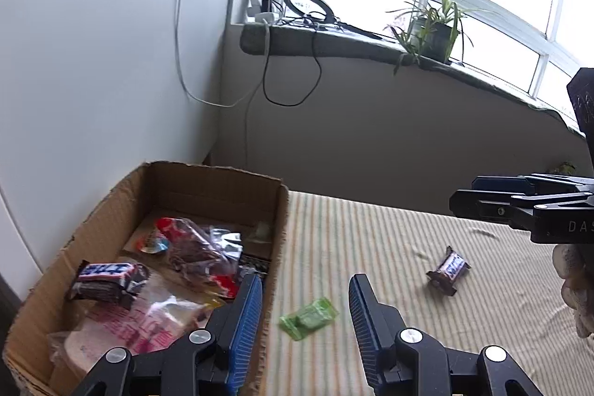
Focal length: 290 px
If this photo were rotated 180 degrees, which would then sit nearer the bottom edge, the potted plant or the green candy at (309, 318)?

The potted plant

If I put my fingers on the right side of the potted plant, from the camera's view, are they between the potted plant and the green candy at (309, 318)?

No

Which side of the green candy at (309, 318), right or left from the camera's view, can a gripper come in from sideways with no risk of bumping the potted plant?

Left

